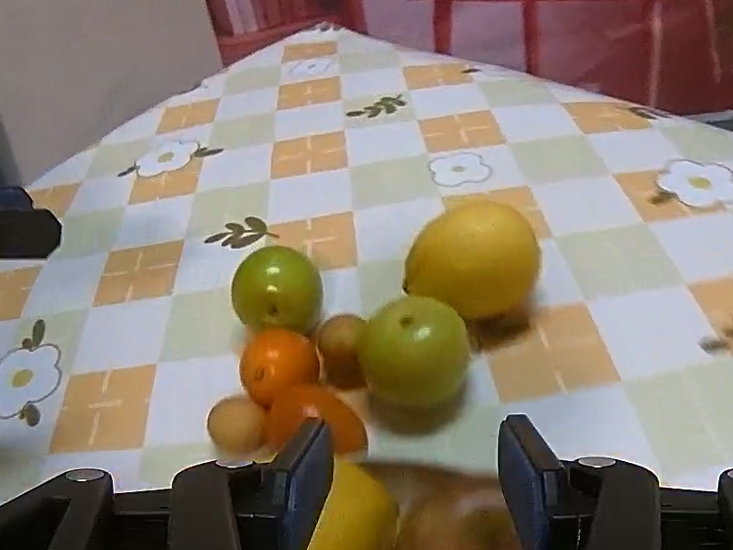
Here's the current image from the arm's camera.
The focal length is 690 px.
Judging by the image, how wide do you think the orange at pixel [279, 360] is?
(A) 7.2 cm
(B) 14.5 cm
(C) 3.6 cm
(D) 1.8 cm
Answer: C
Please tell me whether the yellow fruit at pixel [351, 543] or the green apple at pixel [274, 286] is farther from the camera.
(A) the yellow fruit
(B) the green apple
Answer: B
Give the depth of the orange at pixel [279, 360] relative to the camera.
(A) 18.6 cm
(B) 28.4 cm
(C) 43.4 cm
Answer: B
